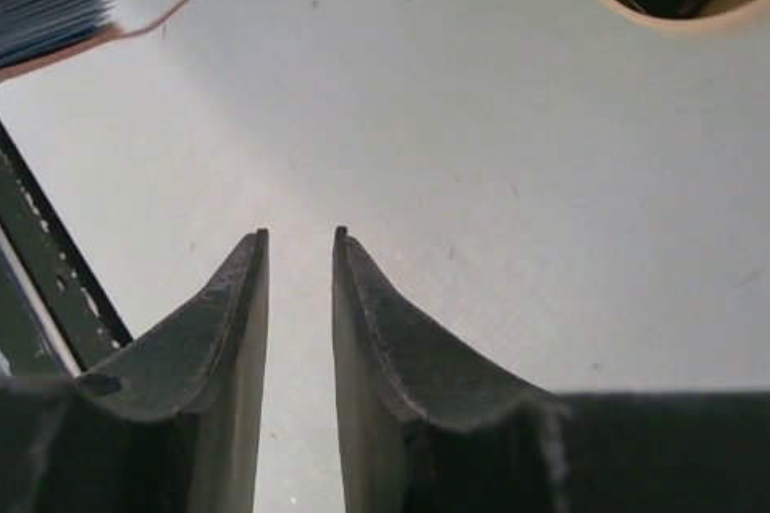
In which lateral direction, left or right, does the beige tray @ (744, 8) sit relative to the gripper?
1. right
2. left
1
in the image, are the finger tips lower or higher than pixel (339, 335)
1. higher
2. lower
1
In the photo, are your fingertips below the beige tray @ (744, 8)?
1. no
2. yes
2
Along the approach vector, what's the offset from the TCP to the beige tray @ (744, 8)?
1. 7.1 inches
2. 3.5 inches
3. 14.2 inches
2
